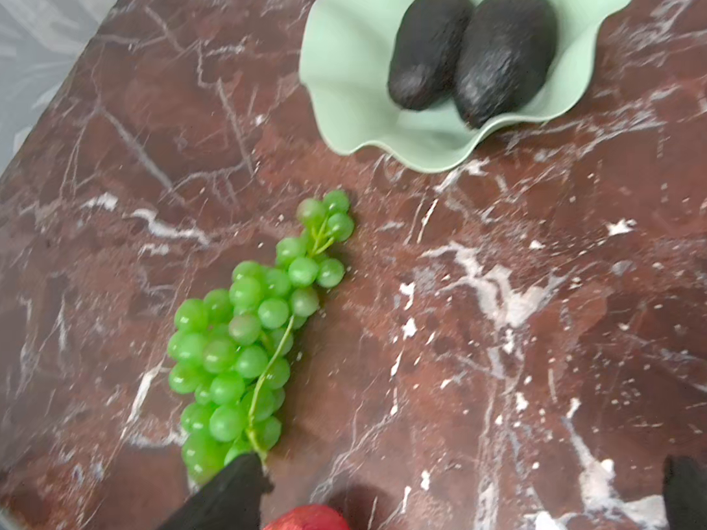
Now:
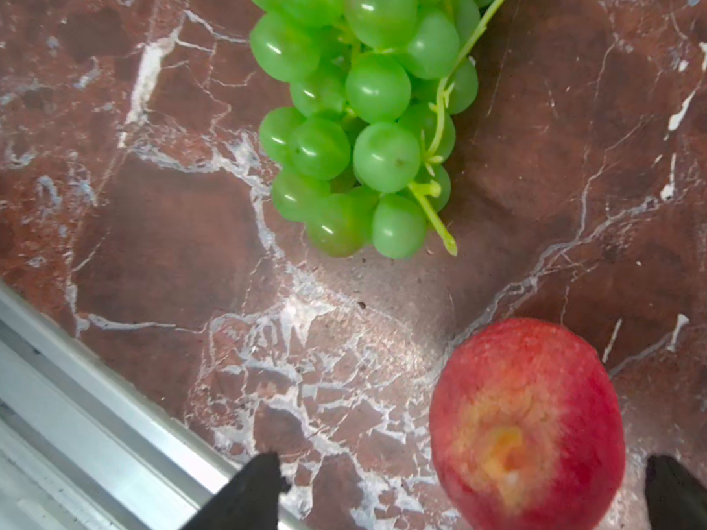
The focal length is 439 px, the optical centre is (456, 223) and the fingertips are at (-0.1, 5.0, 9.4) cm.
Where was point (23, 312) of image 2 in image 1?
out of view
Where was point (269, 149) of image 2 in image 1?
[185, 426]
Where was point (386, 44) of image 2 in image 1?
[221, 370]
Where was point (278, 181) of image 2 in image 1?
[186, 444]
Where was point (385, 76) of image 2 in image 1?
[227, 382]
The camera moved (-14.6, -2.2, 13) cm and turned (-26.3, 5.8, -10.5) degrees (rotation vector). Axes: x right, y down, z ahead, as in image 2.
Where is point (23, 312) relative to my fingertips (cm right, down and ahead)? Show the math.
Same point in image 1: out of view, so can't triangulate
Estimated depth: about 20.2 cm
Right of the camera: about -20.0 cm
Down from the camera: about 3.8 cm
From the fingertips = (right, down, depth) - fingertips = (-20.0, 3.8, 20.2) - (-0.1, 5.0, 9.4) = (-19.9, -1.2, 10.8) cm
Would closing now pinch that exact spot? no
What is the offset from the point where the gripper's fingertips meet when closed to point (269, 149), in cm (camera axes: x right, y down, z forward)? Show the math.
Same point in image 1: (185, 426)
Lens distortion: small
Corrected for the turn = (185, 426) rotated by (26.3, -5.8, 10.5) degrees = (128, 164)
Disparity in x = 128 - 269 = -141 px
Pixels from centre = 128 - 456 = -328 px
Depth = (focal length * move right - pixels from centre * move ahead) / disparity = (439 * (-14.6) - (-328) * 13) / (-141) = (-6409.4 - (-4264)) / (-141) = -2145.4 / (-141) = 15.2 cm
Right of the camera: about -6.5 cm
Down from the camera: about -2.4 cm
From the fingertips = (right, down, depth) - fingertips = (-6.5, -2.4, 15.2) - (-0.1, 5.0, 9.4) = (-6.4, -7.4, 5.8) cm
Would closing now pinch that exact spot? no
